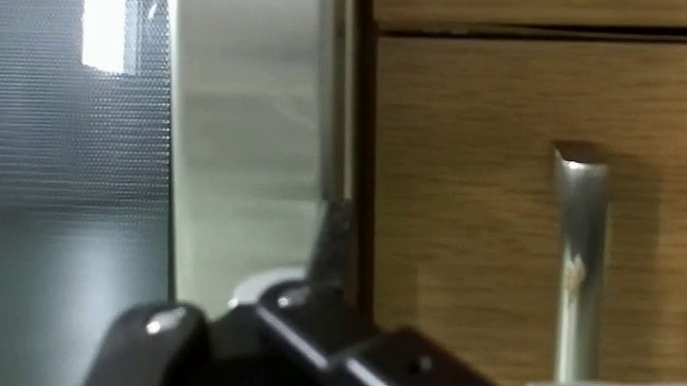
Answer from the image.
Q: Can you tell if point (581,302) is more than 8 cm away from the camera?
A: yes
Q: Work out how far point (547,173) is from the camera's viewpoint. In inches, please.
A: 6.9
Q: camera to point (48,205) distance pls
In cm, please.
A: 38.6
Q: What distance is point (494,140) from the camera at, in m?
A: 0.175
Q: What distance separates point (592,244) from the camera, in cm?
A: 15.0
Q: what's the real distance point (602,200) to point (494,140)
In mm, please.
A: 36
